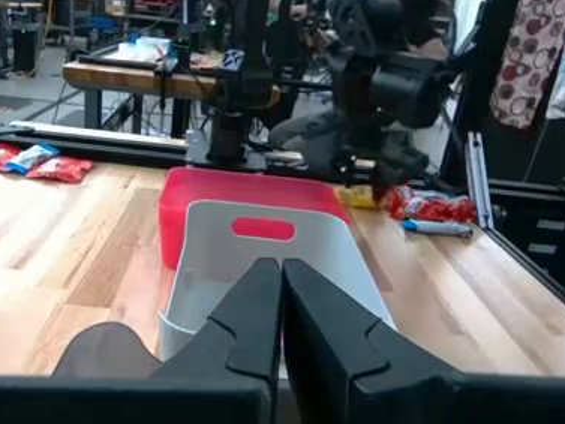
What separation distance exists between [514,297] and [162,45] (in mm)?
1943

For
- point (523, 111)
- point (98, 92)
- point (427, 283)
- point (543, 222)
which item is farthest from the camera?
point (523, 111)

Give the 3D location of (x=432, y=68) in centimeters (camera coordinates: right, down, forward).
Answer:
(15.4, -15.0, 51.5)

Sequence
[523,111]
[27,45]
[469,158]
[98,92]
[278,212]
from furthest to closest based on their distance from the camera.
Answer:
[27,45] > [523,111] > [98,92] > [469,158] > [278,212]

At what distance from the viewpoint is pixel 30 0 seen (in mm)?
4643

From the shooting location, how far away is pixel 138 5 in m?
3.169

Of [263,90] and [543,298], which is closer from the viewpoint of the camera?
[543,298]

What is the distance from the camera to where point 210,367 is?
60 millimetres

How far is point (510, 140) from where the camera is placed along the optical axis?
3393mm

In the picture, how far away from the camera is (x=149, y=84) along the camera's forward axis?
1.679 metres

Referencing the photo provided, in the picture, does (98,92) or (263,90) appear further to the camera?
(98,92)

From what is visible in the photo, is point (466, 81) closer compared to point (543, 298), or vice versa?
point (543, 298)

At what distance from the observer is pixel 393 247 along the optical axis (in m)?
0.593

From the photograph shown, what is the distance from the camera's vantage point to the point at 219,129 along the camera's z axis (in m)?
0.729

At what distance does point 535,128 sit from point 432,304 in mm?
3317

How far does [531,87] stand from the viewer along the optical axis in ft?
11.046

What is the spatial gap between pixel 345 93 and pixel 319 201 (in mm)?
136

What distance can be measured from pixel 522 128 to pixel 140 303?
11.526ft

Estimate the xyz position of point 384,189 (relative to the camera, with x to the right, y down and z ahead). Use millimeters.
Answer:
(131, -30, 647)

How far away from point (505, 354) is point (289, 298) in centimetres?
39.9

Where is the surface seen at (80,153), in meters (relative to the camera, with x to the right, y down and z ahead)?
(-0.313, -0.090, 0.723)

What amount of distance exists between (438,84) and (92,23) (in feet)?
16.802

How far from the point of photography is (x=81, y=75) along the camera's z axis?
1647mm
